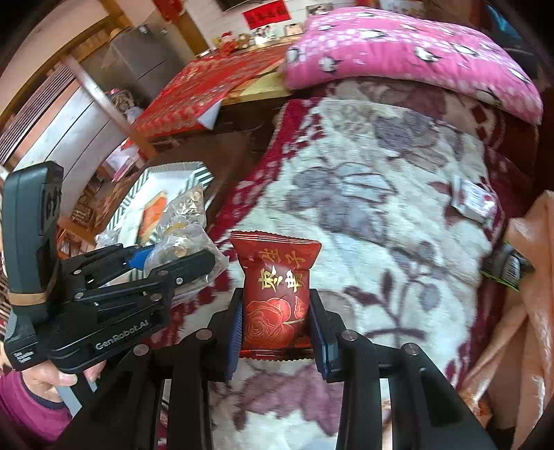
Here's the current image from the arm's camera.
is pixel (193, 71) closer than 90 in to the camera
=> yes
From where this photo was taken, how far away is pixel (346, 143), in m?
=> 0.286 m.
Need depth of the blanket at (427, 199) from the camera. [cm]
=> About 20.8 cm.
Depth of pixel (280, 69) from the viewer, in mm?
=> Roughly 430 mm.
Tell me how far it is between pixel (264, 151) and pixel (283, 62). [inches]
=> Looks like 10.8 in.
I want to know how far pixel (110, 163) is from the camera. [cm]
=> Approximately 161.1 cm.
